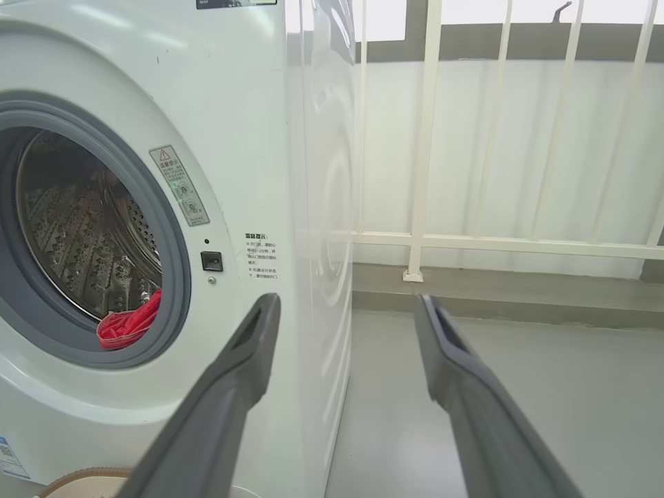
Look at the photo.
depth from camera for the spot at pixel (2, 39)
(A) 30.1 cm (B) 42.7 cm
A
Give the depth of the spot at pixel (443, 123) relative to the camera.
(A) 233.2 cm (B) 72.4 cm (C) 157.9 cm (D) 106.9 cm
D
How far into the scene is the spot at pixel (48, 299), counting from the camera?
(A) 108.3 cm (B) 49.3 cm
B
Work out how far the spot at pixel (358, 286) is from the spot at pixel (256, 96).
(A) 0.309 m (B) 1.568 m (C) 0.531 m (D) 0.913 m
D
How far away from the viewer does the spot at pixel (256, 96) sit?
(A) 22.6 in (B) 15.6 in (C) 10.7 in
C
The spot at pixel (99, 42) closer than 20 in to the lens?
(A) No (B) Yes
B
